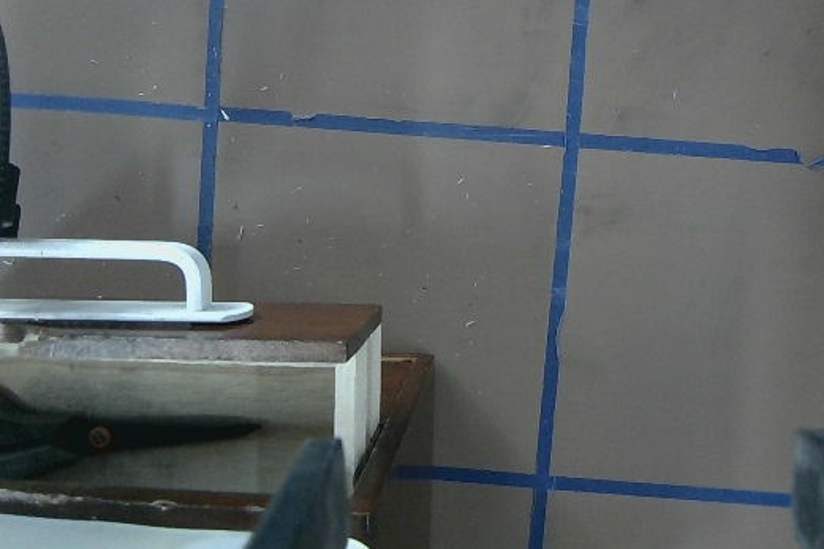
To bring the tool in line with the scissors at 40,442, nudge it left.
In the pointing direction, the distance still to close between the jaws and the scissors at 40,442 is 20.9 cm.
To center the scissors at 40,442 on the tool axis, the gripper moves 25.9 cm left and 9.8 cm down.
